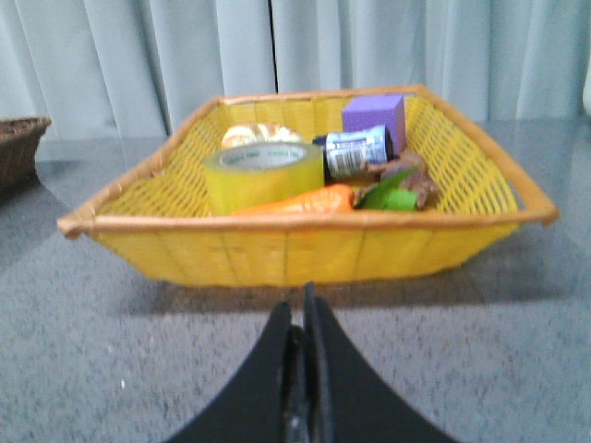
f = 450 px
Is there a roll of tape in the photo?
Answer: Yes, there is.
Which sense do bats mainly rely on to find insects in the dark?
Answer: Most insect-eating bats rely on hearing, using echoes of their own calls.
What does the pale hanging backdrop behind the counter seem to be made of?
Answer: Fabric
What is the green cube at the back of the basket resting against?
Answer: The cube at the back isn't green; it's purple, and it rests against the basket's side.
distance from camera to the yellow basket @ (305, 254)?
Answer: Maybe 0.280 m.
